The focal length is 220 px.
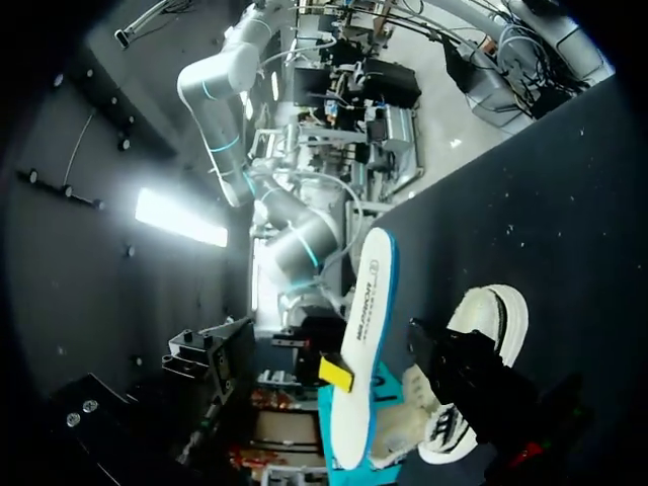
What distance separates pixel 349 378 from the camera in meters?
0.16

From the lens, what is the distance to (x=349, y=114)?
209.7cm

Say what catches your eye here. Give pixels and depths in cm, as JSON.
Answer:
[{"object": "insole", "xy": [365, 343], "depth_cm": 15.7}, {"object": "shoe", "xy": [490, 319], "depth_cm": 17.8}]

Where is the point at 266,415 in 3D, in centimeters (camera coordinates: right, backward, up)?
(-118.2, -299.7, -315.2)

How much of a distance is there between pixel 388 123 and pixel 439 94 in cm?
56.6

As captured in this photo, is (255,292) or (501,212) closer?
(501,212)

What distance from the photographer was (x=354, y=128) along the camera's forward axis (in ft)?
7.09

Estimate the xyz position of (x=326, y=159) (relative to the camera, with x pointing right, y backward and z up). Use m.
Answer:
(-0.056, -3.832, 1.694)

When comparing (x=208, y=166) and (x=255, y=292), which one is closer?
(x=208, y=166)

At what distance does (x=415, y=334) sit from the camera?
0.09 m

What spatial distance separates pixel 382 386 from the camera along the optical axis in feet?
1.25

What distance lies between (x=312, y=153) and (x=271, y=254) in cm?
402.7

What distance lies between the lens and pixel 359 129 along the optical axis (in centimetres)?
214.8

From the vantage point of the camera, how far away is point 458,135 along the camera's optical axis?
111.4 centimetres

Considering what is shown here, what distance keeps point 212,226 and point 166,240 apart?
2.672 feet

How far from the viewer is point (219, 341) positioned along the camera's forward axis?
0.07 meters

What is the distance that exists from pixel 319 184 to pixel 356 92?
9.085 ft

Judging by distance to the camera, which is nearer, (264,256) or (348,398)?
(348,398)
